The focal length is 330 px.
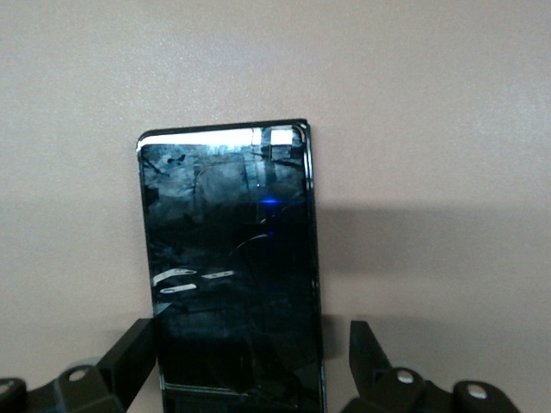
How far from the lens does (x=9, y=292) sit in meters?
0.15

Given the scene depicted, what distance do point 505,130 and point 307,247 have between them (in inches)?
4.06

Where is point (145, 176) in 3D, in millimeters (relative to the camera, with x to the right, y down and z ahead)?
(-55, -13, 137)

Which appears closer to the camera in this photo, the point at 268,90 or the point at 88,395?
the point at 88,395

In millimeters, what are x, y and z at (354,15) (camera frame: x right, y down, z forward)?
(33, -83, 143)

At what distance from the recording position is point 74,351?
156mm

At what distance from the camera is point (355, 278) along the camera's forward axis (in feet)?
0.50

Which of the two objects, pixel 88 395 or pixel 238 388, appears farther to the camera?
pixel 238 388

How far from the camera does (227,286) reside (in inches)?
5.49

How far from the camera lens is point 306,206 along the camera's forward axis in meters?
0.14

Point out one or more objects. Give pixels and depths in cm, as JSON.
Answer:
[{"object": "phone", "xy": [228, 257], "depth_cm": 13.8}]

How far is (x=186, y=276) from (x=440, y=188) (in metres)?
0.12

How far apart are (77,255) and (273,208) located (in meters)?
0.09

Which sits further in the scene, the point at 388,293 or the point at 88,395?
the point at 388,293

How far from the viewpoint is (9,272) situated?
0.15 metres

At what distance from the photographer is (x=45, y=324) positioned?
15.5cm

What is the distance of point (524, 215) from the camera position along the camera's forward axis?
15.0cm

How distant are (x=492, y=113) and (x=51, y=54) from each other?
19.6 centimetres
